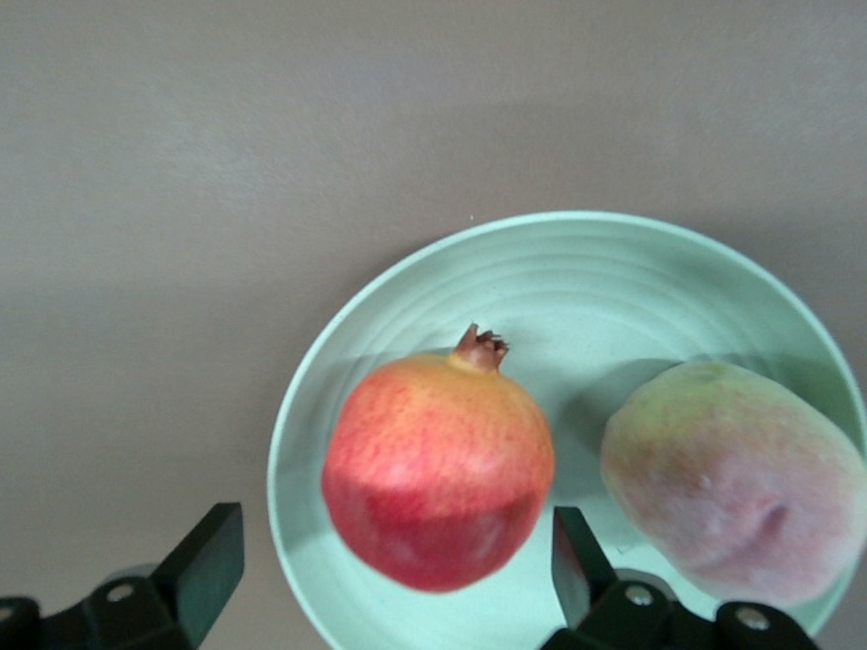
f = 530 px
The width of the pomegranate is 76mm.
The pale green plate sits 190mm from the camera.
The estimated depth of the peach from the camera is 147mm.
